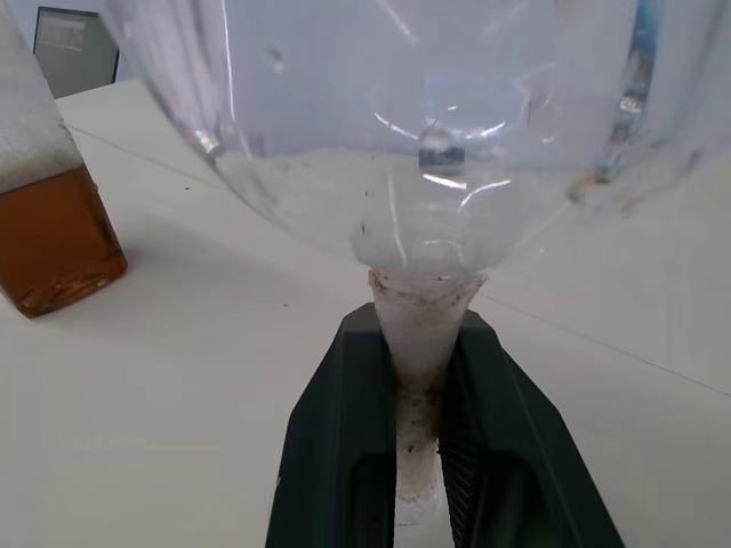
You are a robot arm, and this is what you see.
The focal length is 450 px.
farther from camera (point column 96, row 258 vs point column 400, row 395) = Point column 96, row 258
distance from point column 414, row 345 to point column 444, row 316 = 0.3 inches
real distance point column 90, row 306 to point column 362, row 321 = 7.7 inches
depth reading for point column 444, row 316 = 2.6 inches
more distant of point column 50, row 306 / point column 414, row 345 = Point column 50, row 306
